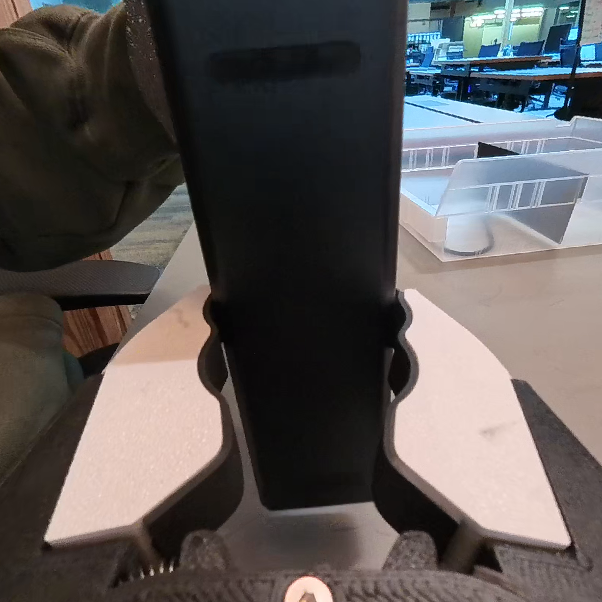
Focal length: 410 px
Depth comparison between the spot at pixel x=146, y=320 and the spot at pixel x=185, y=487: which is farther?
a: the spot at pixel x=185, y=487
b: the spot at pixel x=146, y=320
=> b
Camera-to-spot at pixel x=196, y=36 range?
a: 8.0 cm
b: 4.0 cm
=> a
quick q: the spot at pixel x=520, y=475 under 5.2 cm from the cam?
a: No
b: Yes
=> a
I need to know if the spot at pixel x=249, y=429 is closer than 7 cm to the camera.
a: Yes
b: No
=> b
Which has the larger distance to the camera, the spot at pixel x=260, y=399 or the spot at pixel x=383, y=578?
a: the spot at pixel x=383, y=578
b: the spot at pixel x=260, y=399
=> b
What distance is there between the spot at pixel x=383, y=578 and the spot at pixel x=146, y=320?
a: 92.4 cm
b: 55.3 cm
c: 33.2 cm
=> c
